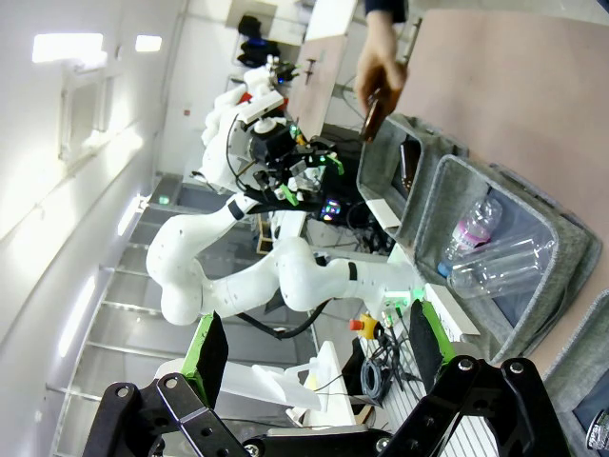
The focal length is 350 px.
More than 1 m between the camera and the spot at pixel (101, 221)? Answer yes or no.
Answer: yes
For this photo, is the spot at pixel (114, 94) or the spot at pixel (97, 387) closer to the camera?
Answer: spot at pixel (97, 387)
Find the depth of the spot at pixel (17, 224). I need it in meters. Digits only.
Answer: 1.73
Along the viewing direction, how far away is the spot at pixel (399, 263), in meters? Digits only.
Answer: 1.01
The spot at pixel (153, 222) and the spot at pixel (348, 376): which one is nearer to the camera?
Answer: spot at pixel (348, 376)
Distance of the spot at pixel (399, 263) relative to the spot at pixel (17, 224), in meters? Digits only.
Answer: 2.35
